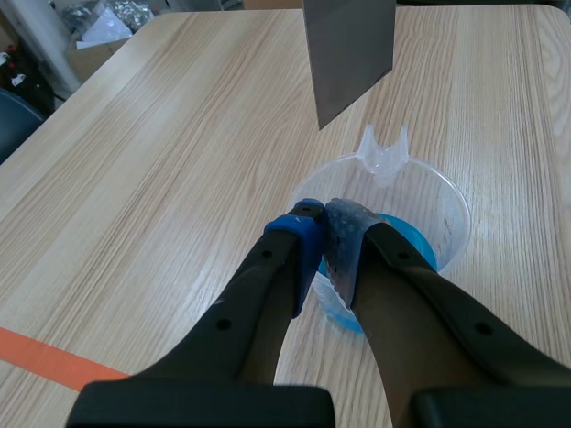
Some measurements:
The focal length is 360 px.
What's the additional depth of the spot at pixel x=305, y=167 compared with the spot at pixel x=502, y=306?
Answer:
10.9 cm
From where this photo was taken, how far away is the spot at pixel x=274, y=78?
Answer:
44.3 cm
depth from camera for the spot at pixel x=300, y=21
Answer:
52.6 cm
